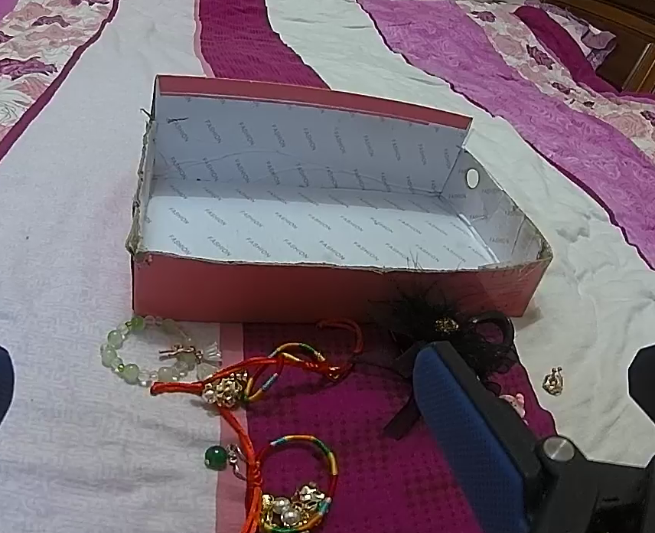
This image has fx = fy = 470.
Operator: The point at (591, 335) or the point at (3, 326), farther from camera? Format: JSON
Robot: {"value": "point at (591, 335)"}
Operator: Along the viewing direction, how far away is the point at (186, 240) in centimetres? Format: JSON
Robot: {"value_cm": 30.1}
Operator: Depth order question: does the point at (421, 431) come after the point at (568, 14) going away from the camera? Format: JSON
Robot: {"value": false}
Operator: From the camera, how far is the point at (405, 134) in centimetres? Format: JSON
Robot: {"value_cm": 38.8}
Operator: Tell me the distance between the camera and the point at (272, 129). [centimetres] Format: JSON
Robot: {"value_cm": 35.9}
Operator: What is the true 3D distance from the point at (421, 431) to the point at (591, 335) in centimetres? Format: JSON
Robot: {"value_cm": 18.2}
